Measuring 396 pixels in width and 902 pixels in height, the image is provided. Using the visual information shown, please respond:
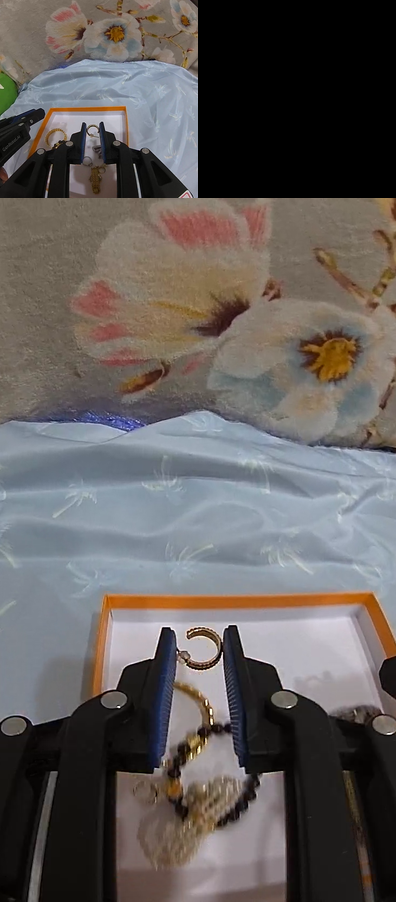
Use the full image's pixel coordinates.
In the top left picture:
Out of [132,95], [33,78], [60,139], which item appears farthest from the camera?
[33,78]

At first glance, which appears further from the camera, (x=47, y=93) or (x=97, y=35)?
(x=47, y=93)

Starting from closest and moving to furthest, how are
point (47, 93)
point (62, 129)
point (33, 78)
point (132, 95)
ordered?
1. point (62, 129)
2. point (132, 95)
3. point (47, 93)
4. point (33, 78)

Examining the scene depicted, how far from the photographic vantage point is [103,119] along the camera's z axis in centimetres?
22.7

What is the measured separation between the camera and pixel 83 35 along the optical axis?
0.271 meters

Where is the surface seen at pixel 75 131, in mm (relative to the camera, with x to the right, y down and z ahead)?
(-57, 78, 213)

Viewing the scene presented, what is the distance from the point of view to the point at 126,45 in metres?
0.297

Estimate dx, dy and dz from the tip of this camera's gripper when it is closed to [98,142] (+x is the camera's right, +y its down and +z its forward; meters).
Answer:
(0.006, 0.051, 0.057)

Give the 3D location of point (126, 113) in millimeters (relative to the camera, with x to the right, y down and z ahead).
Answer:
(58, 29, 192)

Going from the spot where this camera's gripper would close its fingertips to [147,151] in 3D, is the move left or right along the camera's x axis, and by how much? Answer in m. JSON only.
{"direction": "right", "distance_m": 0.049}

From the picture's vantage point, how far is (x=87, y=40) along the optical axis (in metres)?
0.289

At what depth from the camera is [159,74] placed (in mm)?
271

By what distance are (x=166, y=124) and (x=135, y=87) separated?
0.138 meters

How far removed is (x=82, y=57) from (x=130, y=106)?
0.261 meters

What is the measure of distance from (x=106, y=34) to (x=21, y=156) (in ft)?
1.524

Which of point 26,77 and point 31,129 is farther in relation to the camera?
point 26,77

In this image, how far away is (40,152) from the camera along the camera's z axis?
0.057 m

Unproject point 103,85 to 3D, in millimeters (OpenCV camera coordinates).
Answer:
(13, -42, 280)

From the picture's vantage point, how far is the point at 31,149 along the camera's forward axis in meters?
0.153

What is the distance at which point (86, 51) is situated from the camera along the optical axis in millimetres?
327

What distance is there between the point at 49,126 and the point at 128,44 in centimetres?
37.3

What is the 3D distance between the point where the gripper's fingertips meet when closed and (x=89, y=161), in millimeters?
86

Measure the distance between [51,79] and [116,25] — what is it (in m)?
0.307

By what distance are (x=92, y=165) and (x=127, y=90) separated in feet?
0.692

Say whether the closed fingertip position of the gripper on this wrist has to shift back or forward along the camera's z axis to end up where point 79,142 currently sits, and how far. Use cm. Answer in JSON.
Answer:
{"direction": "back", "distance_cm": 4.7}

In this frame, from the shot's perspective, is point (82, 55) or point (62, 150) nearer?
point (62, 150)

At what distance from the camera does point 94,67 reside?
11.59 inches
